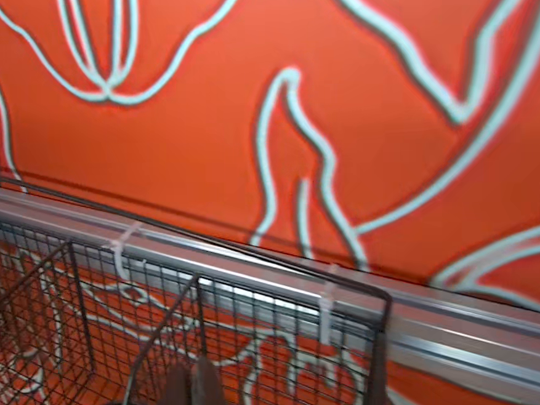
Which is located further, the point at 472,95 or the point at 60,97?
the point at 60,97

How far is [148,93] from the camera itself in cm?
26.7

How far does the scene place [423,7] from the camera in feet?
0.673

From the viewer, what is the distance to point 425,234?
0.255 metres

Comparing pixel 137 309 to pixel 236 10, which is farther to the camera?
pixel 137 309

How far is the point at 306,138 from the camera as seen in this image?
250 millimetres

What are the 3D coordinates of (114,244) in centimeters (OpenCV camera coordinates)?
(-11.3, 2.8, 28.8)

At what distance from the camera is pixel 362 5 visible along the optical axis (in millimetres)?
211

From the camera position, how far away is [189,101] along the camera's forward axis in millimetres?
262

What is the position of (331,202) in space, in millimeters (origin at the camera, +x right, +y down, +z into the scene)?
(34, -1, 263)

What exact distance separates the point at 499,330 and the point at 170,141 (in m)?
0.210

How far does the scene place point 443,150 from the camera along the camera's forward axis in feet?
0.762

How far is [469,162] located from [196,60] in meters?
0.158

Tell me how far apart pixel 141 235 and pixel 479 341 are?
209 millimetres

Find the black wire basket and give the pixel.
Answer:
[23,300]

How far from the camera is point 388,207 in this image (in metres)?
0.254

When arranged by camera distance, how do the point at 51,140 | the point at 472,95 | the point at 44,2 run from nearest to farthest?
the point at 472,95, the point at 44,2, the point at 51,140

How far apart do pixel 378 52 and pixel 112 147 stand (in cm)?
19.3
